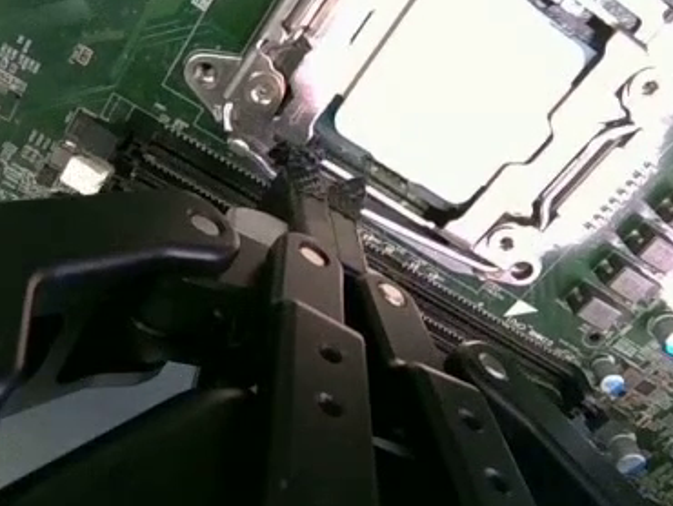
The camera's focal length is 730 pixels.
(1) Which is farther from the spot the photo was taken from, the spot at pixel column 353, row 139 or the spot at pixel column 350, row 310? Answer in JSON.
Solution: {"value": "spot at pixel column 353, row 139"}
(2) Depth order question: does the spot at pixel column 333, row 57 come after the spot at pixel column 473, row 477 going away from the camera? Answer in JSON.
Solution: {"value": true}
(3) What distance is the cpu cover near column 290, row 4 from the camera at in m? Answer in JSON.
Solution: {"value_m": 0.15}
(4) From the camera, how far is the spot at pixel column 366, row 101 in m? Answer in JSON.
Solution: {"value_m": 0.16}
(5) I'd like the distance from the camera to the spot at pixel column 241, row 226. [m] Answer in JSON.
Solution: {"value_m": 0.13}
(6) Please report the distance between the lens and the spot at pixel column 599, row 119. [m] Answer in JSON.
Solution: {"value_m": 0.17}
